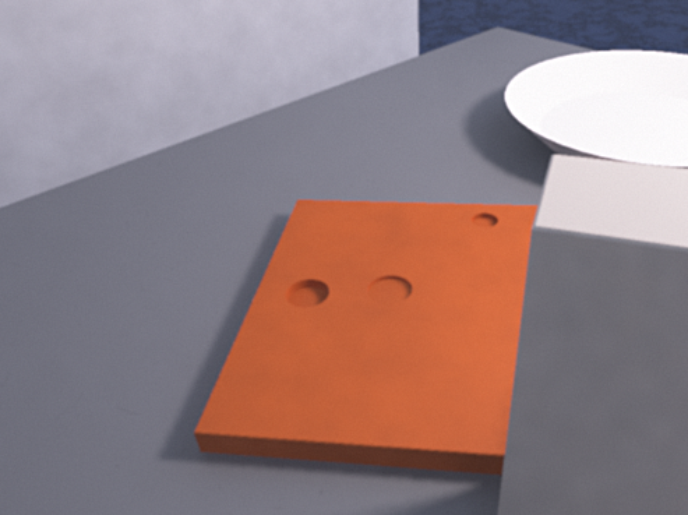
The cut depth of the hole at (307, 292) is 0.7 cm.
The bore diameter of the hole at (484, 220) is 1.9 cm.
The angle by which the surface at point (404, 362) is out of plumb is 90°.
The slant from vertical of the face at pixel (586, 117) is 90°.
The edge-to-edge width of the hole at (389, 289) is 2.7 cm.
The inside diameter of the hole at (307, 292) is 2.7 cm.
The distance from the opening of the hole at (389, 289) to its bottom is 0.3 cm.
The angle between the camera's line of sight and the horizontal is 36°.
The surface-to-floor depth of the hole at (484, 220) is 0.4 cm.
